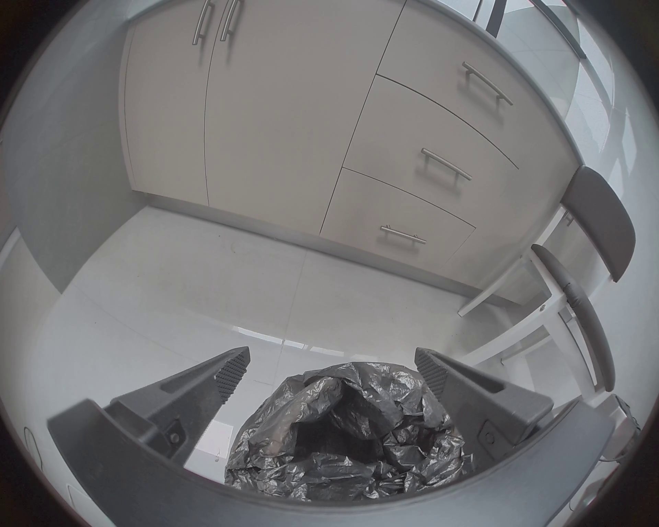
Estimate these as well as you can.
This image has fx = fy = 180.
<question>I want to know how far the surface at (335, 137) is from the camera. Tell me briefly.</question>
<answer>It's roughly 346 mm from the lens.</answer>
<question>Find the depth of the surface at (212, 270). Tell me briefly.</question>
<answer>About 476 mm.</answer>
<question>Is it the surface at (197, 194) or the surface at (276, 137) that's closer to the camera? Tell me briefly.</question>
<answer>The nearer one is the surface at (276, 137).</answer>
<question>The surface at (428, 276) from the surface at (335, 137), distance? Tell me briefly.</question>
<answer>Straight line: 638 mm.</answer>
